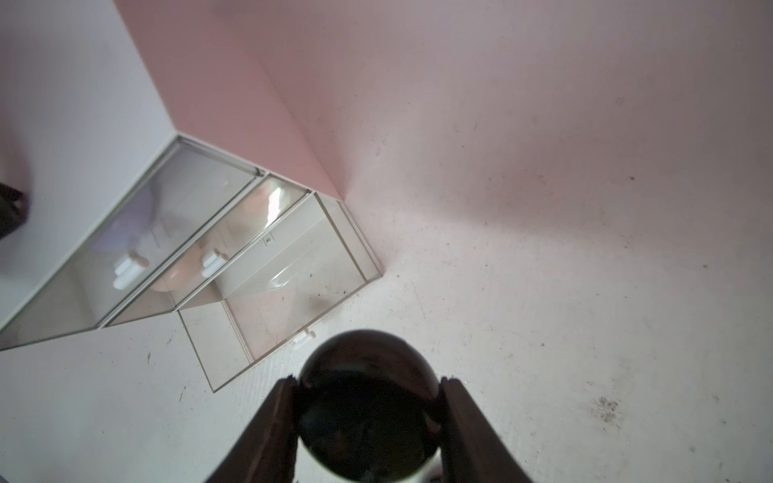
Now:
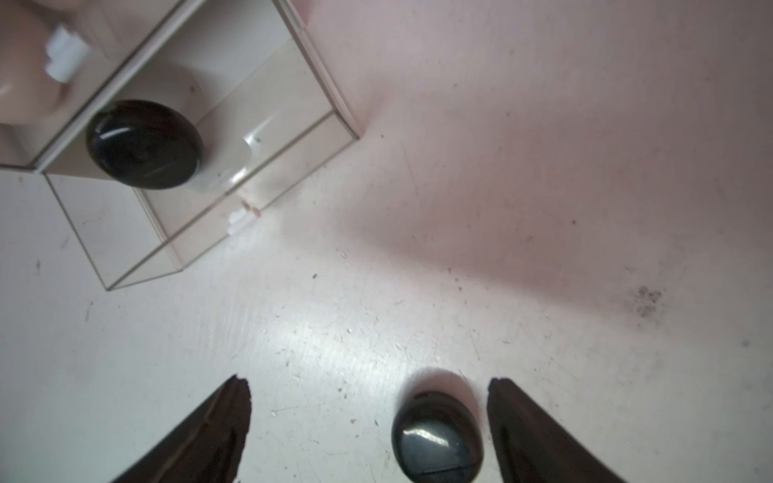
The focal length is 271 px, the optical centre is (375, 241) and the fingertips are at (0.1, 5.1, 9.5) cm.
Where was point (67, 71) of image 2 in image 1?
[211, 273]
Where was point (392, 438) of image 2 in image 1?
out of view
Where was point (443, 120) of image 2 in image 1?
[440, 267]
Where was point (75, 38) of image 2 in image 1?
[219, 258]
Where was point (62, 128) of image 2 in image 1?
[194, 287]
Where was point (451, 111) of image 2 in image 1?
[446, 261]
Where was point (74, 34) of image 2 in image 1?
[219, 255]
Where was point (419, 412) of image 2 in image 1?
out of view
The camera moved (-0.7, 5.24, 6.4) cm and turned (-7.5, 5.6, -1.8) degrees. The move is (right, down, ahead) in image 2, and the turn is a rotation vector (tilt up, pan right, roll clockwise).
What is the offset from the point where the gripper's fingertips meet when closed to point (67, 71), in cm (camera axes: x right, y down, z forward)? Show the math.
In image 1: (211, 273)
Lens distortion: small
Without the rotation = (211, 273) rotated by (7.5, -5.6, 1.8) degrees = (173, 232)
Shift in y = 232 − 71 = 161 px
Pixels from centre = 232 − 241 = -9 px
Depth = (focal length × move down − pixels from centre × move ahead) ÷ shift = (271 × 5.24 − (-9) × 6.4) ÷ 161 = (1420.04 − (-57.6)) ÷ 161 = 1477.64 ÷ 161 = 9.2 cm
Right of the camera ≈ -10.5 cm
Down from the camera ≈ -5.4 cm
From the fingertips = (right, down, depth) − fingertips = (-10.5, -5.4, 9.2) − (0.1, 5.1, 9.5) = (-10.6, -10.5, -0.3) cm
Would the fingertips close on that exact spot? no
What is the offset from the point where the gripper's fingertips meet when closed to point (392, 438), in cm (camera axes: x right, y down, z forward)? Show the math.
In image 1: out of view, so can't triangulate
Depth ≈ 15.1 cm
Right of the camera ≈ 1.0 cm
Down from the camera ≈ 10.3 cm
From the fingertips = (right, down, depth) − fingertips = (1.0, 10.3, 15.1) − (0.1, 5.1, 9.5) = (0.9, 5.2, 5.6) cm
Would the fingertips close on that exact spot? no
